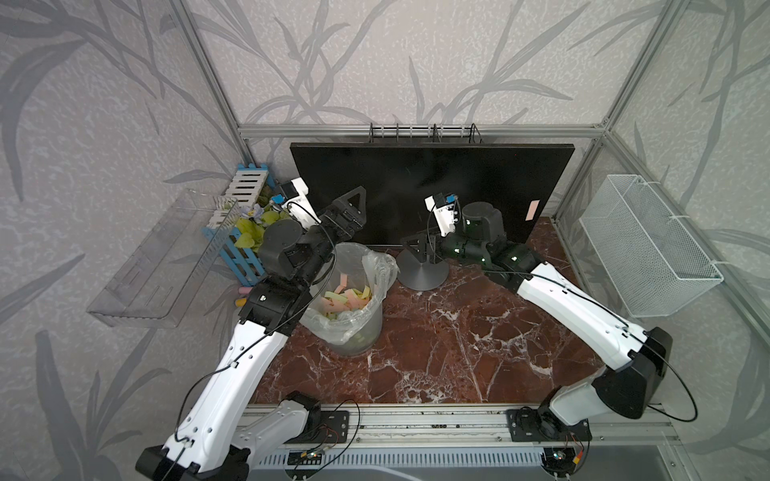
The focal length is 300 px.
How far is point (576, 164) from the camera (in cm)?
109.0
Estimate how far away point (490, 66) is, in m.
0.843
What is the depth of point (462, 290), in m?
1.017
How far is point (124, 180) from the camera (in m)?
0.600
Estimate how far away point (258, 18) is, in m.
0.747
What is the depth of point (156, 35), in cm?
67.8
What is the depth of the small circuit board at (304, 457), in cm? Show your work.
Endpoints: (286, 457), (321, 457)
Real span ~ 8.3 cm
Apparent span = 321 - 286 = 35 px
Distance from the camera = focal length * real span / apparent span = 300 * 8.3 / 35 = 71.1 cm
